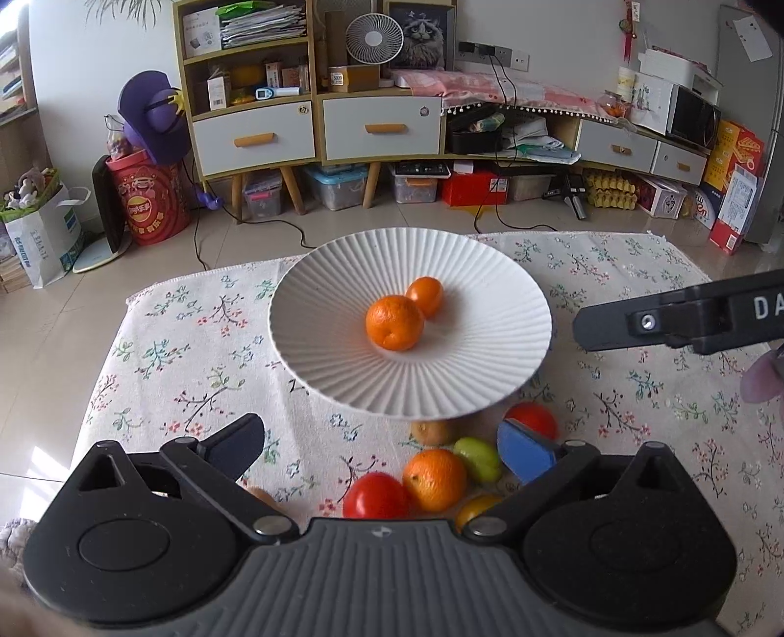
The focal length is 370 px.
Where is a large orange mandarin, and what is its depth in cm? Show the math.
Pixel: (393, 319)
Opposite edges: (365, 323), (424, 323)
Size in the image = 424 - 365 = 59 px
Real size ≈ 4.2 cm
Distance = focal length · real size / size in the image = 370 · 4.2 / 59 = 26.3 cm
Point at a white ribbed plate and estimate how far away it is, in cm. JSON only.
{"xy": [485, 341], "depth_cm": 26.2}
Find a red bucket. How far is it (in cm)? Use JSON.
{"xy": [151, 191], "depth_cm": 95.4}
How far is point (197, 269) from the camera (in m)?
0.946
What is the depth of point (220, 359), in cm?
27.8
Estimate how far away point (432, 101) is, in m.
0.918
